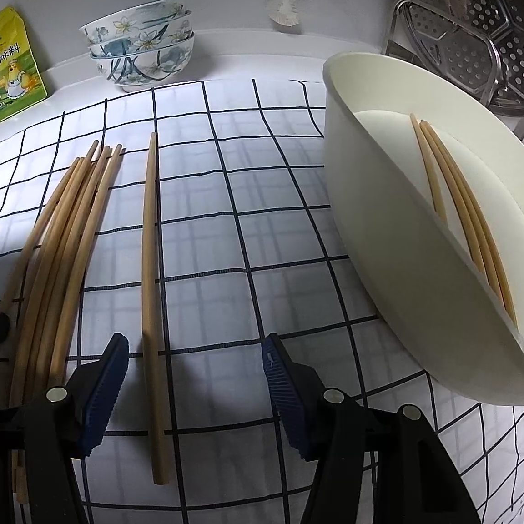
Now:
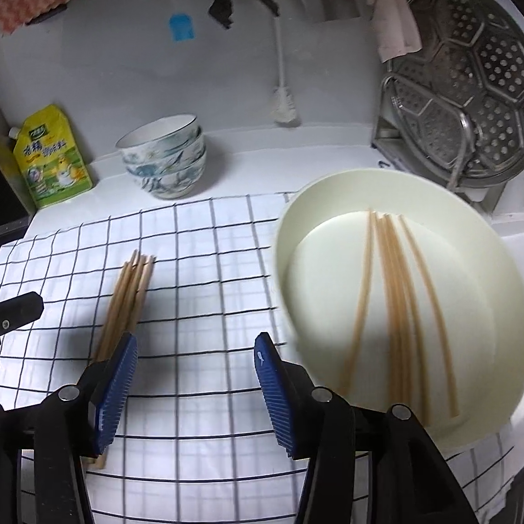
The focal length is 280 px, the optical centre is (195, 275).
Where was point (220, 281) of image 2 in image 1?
[224, 170]
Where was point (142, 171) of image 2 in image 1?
[110, 51]
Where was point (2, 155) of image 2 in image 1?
out of view
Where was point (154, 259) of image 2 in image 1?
[122, 151]
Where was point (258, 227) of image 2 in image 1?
[269, 113]
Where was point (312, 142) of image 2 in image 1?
[315, 53]
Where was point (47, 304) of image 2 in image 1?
out of view
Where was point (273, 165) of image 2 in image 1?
[273, 66]
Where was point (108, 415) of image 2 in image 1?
on the gripper
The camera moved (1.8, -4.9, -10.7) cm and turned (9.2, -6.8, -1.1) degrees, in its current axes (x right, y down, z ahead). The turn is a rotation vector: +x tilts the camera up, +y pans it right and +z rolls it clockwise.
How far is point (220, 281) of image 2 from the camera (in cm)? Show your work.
Match in image 1: (224, 170)
Lens distortion: too large to triangulate
Estimated depth: about 29.9 cm
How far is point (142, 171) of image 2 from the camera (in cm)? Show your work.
Match in image 1: (110, 51)
Lens distortion: too large to triangulate
Estimated depth: about 34.4 cm
